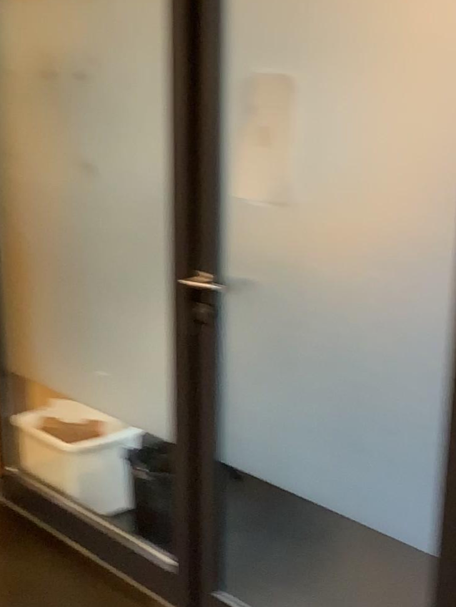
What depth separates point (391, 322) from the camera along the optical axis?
84.3 inches

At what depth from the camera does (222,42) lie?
2492 mm

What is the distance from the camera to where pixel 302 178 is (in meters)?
2.32

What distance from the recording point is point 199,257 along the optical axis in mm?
2505

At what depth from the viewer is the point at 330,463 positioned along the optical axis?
2.42 meters

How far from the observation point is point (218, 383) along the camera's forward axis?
8.93ft

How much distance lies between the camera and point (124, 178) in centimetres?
293

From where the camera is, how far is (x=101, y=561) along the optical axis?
3183 millimetres

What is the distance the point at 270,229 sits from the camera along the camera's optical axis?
2431mm

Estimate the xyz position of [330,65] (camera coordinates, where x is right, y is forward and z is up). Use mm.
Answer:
(221, 2205, 510)
